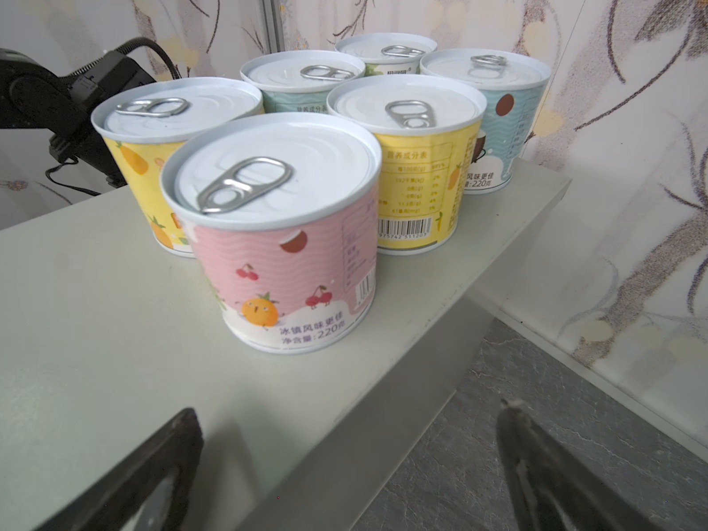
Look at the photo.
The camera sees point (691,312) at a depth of 39.5 centimetres.
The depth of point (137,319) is 13.4 centimetres.
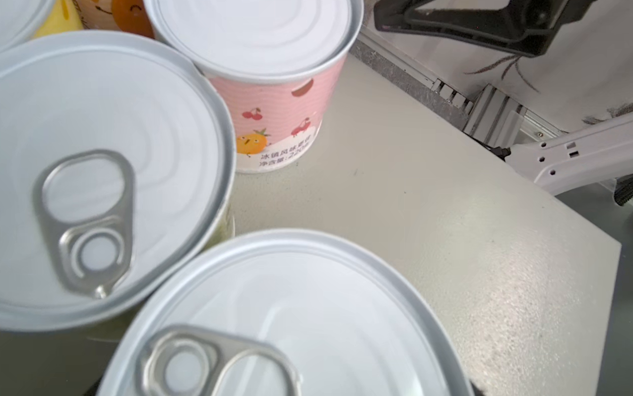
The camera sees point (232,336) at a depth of 6.8 centimetres.
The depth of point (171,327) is 6.5 centimetres.
